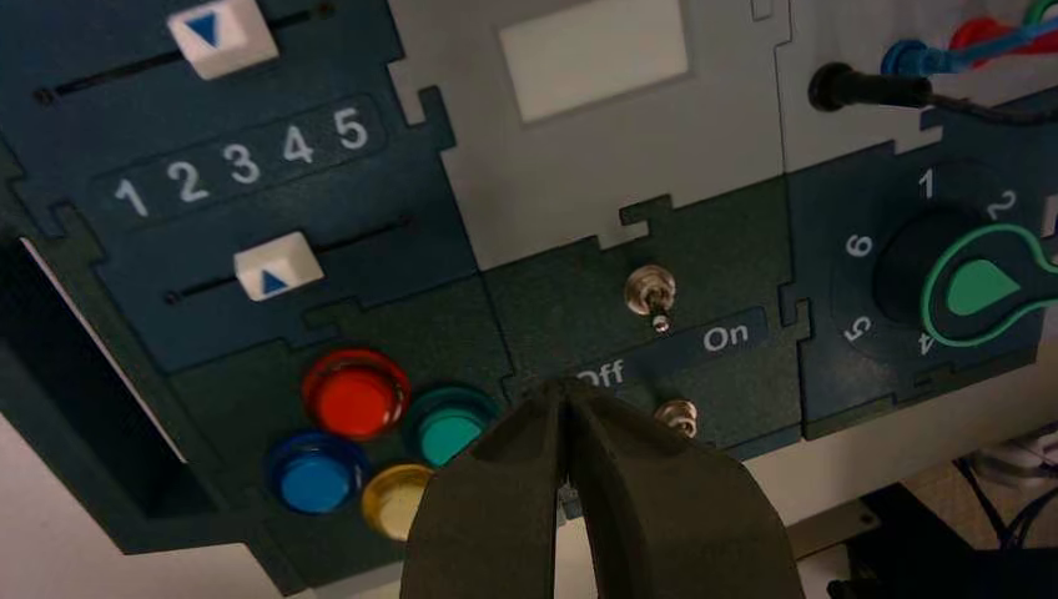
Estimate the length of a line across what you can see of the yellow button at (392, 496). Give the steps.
Real size ≈ 2.5 cm
Endpoints: (379, 531), (405, 464)
Size in pixels = sqrt((405 - 379)^2 + (531 - 464)^2) = 72 px
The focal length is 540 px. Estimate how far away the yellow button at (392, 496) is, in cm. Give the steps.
Depth = focal length * real size / size in pixels = 540 * 2.5 / 72 = 18.8 cm
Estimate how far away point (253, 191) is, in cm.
14.4
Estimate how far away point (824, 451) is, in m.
0.329
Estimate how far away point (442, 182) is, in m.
0.152
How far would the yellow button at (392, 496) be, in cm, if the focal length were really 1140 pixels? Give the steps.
Depth = focal length * real size / size in pixels = 1140 * 2.5 / 72 = 39.6 cm
